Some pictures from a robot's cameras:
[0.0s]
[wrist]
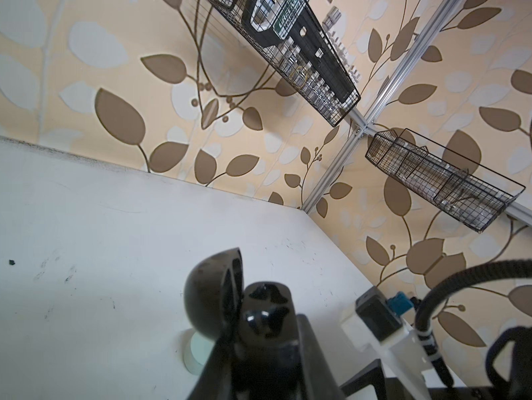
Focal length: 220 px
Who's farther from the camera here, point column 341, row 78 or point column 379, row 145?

That would be point column 379, row 145.

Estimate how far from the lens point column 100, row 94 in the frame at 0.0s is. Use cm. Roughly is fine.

Looks like 42 centimeters.

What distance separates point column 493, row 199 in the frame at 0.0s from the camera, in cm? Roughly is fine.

It's roughly 59 centimeters from the lens.

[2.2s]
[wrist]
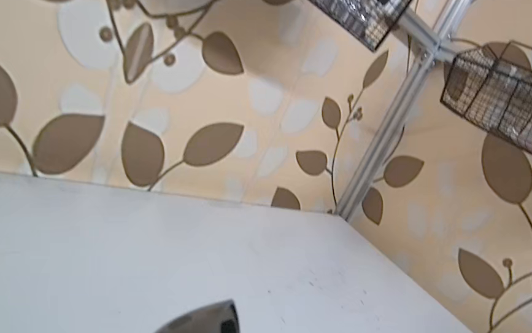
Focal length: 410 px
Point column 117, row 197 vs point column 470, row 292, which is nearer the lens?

Point column 117, row 197.

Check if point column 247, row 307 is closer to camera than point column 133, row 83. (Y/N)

Y

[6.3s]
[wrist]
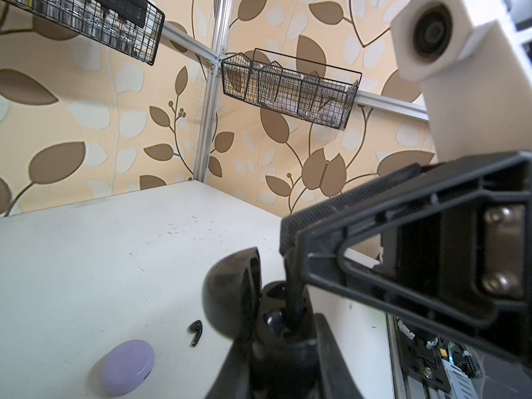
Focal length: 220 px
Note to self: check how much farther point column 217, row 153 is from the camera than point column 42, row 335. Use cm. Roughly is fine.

by 62 centimeters

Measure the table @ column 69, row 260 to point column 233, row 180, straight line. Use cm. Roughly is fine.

About 56 centimeters, straight-line.

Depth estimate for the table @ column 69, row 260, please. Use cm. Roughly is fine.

It's about 39 centimeters away.

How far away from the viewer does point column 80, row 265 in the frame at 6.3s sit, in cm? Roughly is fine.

Point column 80, row 265 in the frame at 6.3s sits about 38 centimeters away.

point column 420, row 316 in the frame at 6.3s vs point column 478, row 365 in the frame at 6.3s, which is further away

Point column 478, row 365 in the frame at 6.3s is farther.

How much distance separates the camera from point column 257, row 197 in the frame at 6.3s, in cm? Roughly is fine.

Looks like 86 centimeters.

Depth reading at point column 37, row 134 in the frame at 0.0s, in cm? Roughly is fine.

Approximately 40 centimeters.

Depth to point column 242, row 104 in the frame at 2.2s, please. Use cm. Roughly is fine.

Somewhere near 70 centimeters.

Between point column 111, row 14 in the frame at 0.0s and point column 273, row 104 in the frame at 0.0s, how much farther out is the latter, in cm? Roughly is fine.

Something like 26 centimeters.

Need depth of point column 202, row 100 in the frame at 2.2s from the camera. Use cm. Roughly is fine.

That's 66 centimeters.

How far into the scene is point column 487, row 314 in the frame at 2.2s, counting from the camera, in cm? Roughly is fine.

76 centimeters from the camera.

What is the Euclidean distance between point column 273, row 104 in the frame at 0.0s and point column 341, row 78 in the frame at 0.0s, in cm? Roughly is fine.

I'd say 21 centimeters.

